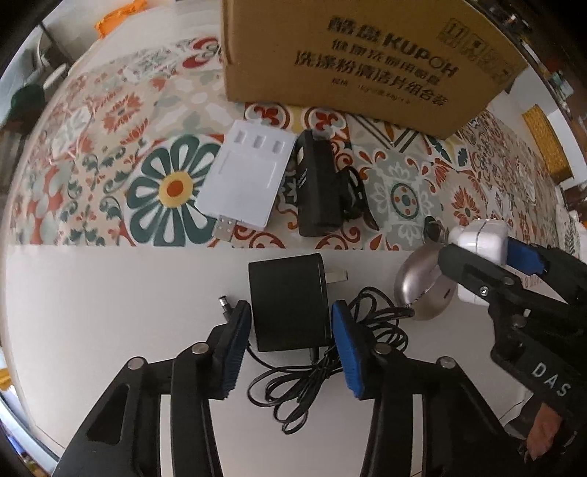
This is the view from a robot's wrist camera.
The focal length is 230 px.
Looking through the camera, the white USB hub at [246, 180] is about 0.137 m away.
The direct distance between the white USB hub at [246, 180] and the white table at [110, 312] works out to 0.141 m.
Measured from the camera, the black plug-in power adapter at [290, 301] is 0.116 m away.
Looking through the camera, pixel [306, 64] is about 0.120 m away.
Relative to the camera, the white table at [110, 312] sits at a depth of 0.124 m.
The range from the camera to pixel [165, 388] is 0.062 m.
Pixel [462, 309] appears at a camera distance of 0.163 m.
